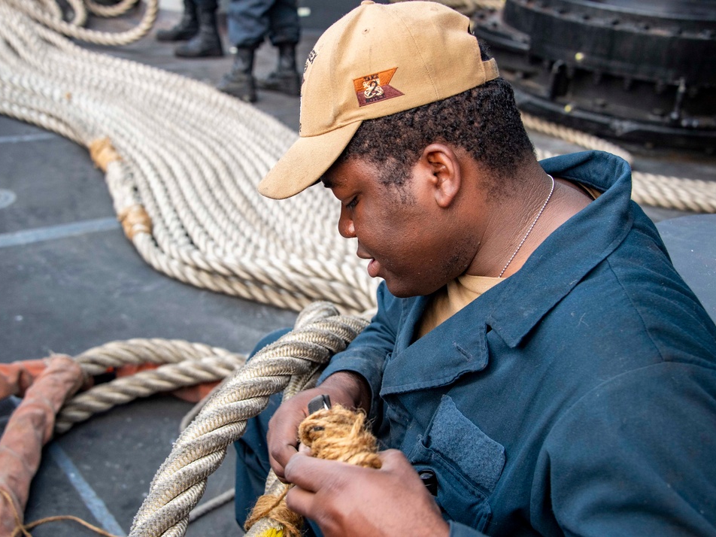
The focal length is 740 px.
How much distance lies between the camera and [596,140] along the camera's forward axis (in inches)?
145

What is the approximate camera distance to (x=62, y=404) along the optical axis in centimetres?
196

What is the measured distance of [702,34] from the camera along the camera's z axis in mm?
3468

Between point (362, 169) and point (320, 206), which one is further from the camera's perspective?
point (320, 206)

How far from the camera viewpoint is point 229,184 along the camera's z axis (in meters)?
3.15

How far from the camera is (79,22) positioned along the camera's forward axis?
6166mm

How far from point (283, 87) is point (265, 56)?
3.64 feet

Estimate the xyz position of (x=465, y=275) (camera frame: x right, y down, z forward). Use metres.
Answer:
(0.18, 0.01, 1.26)

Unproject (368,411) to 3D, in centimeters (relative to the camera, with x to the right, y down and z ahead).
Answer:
(2, 29, 149)

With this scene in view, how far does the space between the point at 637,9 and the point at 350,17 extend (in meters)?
3.06

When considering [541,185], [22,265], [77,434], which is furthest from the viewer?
[22,265]

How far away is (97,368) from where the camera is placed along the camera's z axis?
2103mm

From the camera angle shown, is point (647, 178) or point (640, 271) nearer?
point (640, 271)

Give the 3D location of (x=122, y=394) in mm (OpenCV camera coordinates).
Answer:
(-658, 352, 2069)

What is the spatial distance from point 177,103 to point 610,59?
7.52ft

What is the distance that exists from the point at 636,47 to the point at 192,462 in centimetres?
310

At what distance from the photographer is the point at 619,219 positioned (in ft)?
3.49

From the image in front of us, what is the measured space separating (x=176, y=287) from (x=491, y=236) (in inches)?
68.8

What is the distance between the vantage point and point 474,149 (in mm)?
1127

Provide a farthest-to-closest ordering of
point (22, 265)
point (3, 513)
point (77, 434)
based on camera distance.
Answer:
point (22, 265) > point (77, 434) > point (3, 513)

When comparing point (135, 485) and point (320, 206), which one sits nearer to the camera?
point (135, 485)

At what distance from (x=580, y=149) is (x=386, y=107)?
301cm

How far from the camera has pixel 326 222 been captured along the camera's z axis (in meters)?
2.73
